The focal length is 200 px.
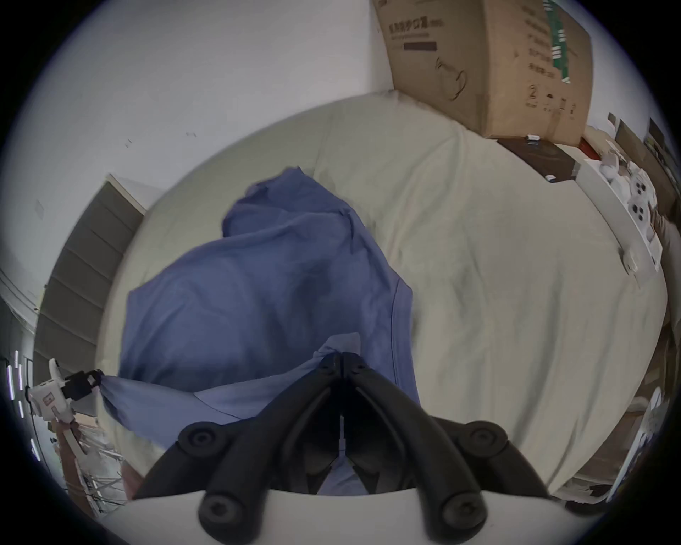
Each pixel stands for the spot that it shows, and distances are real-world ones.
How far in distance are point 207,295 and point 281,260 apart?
134mm

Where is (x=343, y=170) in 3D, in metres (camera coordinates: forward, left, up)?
(0.329, -0.005, 0.181)

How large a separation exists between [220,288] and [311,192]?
0.642 feet

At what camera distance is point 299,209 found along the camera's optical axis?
0.906 feet

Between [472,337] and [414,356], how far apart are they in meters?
0.06

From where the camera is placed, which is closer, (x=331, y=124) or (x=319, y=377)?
(x=319, y=377)

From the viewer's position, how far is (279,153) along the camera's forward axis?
452mm

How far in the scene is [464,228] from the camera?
0.707 ft

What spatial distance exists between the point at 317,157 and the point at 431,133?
25.6 centimetres

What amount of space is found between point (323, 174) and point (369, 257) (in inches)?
8.34

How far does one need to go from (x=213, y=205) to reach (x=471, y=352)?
0.56 metres

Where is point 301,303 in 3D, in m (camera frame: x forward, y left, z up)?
(0.213, 0.042, -0.033)

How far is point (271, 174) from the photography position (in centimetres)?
39.7

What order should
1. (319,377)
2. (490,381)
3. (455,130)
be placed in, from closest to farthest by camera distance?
(319,377) < (490,381) < (455,130)

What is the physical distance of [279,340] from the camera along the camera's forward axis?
19.8 centimetres

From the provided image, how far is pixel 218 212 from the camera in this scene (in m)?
0.38

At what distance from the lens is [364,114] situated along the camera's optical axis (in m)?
0.47

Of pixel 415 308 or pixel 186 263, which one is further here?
pixel 186 263

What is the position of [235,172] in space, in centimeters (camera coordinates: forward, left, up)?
(47.6, 29.6, 28.4)

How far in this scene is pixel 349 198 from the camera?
28.6 centimetres

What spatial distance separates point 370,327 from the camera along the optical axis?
18.0cm

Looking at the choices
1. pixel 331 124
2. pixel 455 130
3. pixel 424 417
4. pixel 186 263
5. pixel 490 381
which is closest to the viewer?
pixel 424 417

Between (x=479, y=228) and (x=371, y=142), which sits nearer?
(x=479, y=228)
